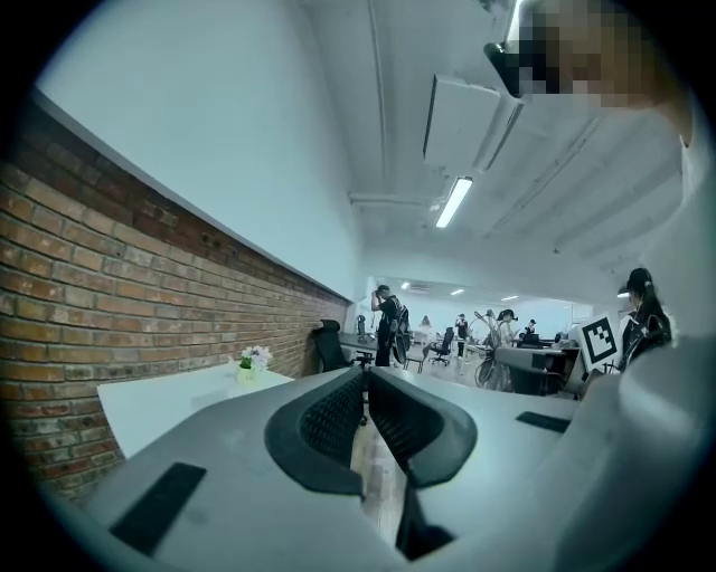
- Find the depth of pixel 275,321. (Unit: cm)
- about 123.1 centimetres
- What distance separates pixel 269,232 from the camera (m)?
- about 0.876 metres
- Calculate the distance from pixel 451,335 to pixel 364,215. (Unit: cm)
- about 395.8 centimetres
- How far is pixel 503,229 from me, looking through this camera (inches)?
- about 116.0 inches
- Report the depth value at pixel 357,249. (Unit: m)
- about 3.253 metres
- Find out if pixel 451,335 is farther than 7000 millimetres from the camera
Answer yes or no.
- no
